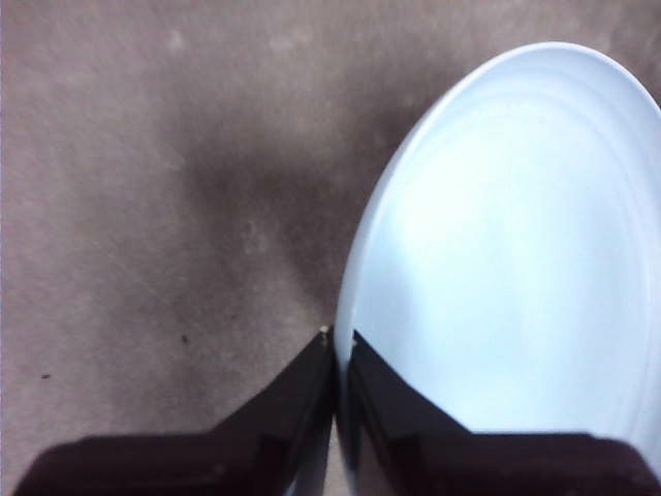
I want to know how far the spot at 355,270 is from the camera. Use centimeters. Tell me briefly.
Somewhere near 11.6 cm.
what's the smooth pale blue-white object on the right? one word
Plate
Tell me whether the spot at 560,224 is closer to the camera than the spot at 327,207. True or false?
true
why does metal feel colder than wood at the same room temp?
Metal conducts heat away from your skin faster than wood does.
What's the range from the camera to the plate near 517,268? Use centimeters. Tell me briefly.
Roughly 18.7 cm.
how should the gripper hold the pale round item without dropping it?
Pinch the rim firmly but gently and keep it steady while moving, since it could slip or tilt.
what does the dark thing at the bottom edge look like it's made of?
Black plastic or rubber
